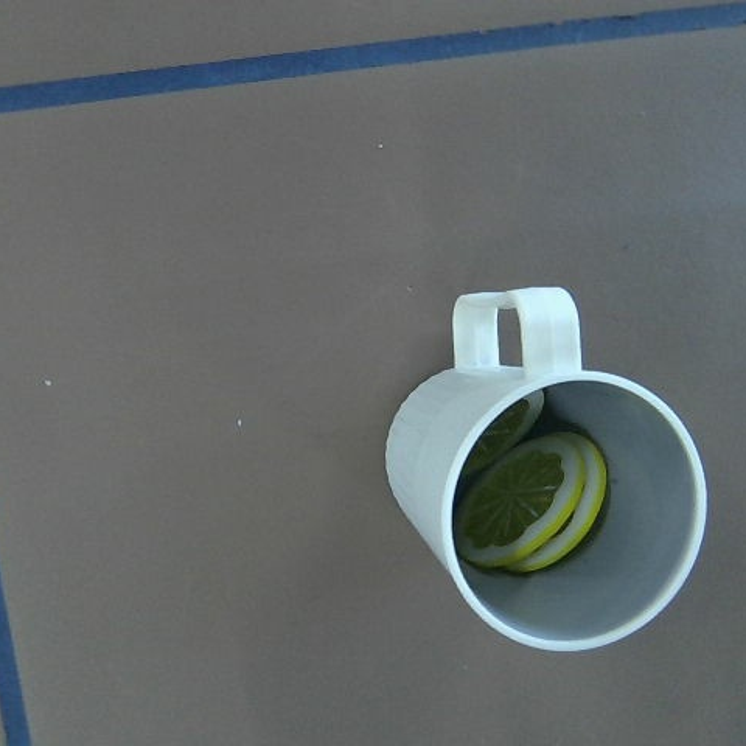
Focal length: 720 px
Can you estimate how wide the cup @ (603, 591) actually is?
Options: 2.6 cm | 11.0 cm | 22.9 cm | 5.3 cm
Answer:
11.0 cm
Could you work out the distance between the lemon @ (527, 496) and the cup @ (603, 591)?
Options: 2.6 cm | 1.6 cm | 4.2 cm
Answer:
4.2 cm
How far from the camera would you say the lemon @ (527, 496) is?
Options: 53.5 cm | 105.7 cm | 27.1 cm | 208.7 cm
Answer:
27.1 cm
